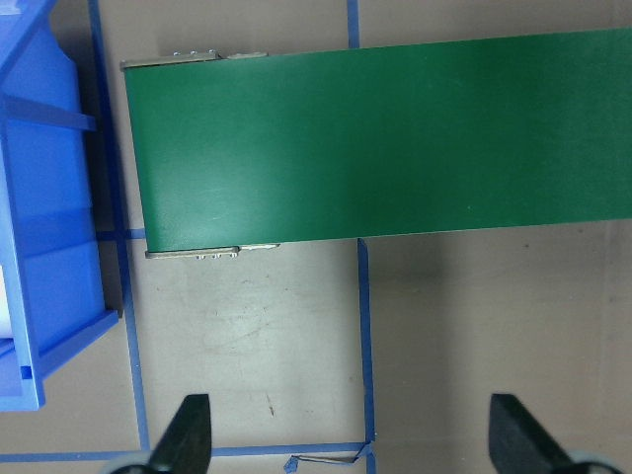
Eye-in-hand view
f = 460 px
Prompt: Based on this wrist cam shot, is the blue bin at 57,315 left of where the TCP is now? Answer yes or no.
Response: Yes

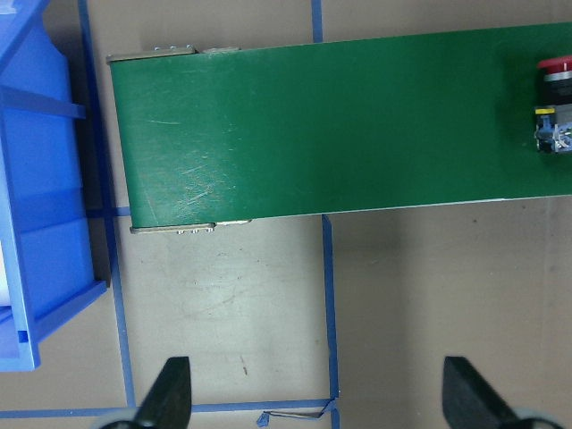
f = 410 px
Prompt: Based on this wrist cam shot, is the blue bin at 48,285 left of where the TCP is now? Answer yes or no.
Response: Yes

